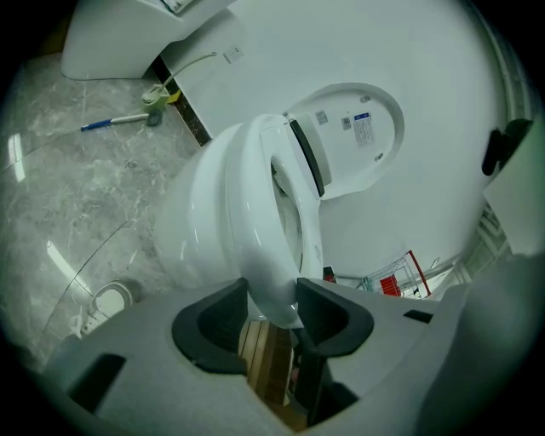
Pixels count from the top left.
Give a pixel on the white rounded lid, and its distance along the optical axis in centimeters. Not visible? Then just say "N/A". (350, 136), 43.0 cm
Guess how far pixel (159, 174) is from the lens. Pixel (159, 174) sits about 42.0 cm away.
